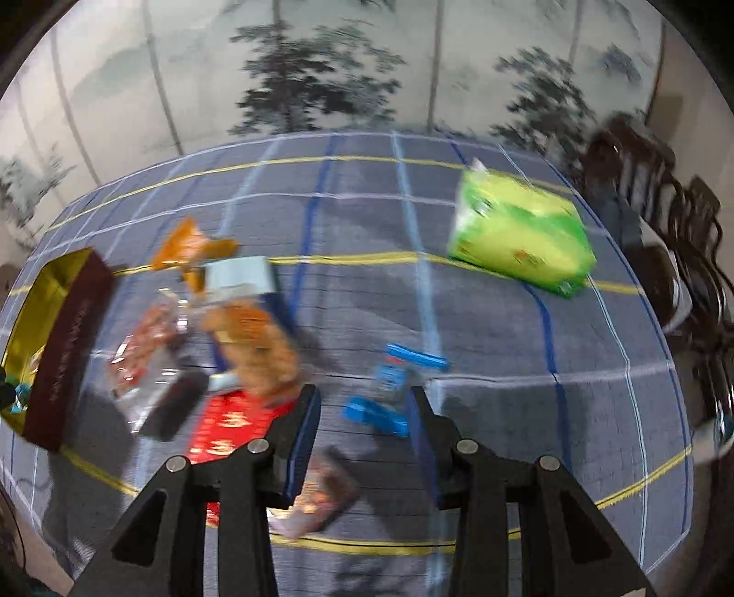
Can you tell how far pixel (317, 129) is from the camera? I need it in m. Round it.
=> 0.80 metres
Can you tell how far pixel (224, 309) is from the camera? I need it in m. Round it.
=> 0.17 metres
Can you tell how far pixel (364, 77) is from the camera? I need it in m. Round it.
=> 0.66 metres
